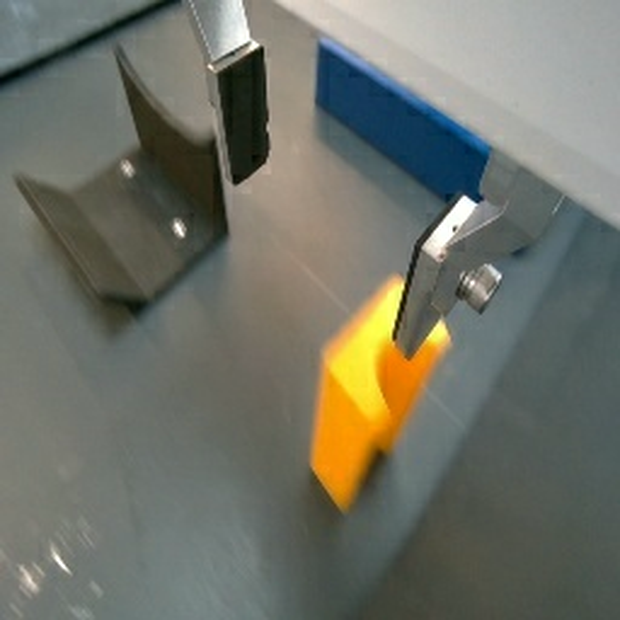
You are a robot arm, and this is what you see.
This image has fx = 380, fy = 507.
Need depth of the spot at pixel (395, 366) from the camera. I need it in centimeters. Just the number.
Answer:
18
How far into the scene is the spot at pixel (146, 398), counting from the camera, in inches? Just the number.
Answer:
10
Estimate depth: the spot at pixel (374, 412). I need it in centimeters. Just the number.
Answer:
14
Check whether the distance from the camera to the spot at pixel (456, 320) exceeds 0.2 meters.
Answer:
yes
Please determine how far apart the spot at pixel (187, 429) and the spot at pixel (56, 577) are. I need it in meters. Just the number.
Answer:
0.09
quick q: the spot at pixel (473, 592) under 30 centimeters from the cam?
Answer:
yes
